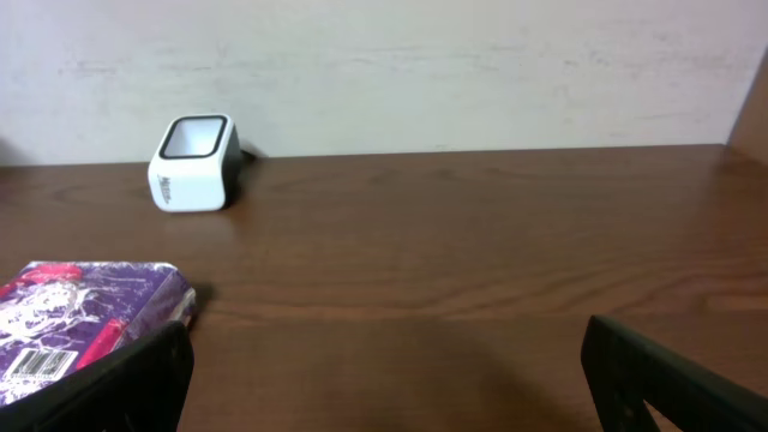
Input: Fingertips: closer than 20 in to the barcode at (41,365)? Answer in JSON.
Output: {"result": true}
